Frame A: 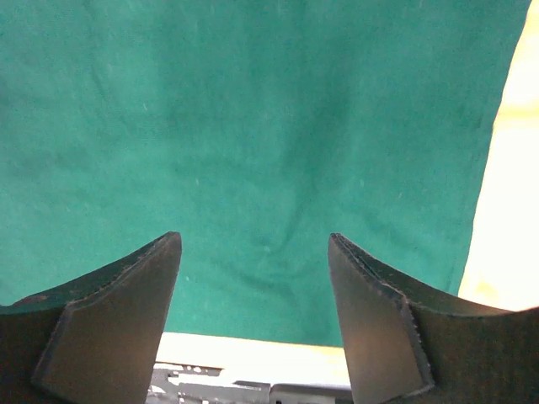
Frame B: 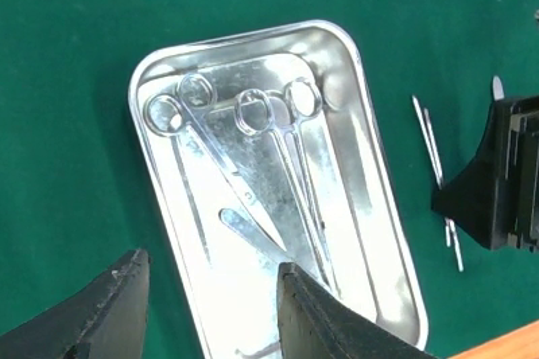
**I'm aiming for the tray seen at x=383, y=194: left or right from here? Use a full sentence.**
To grasp the tray seen at x=383, y=194, the jaws have to slide right.

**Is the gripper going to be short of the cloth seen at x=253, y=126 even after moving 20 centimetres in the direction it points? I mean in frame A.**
No.

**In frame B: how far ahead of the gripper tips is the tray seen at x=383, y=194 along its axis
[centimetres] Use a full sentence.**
Only counting the approach direction, the tray seen at x=383, y=194 is forward of the fingertip plane by 15.8 centimetres.

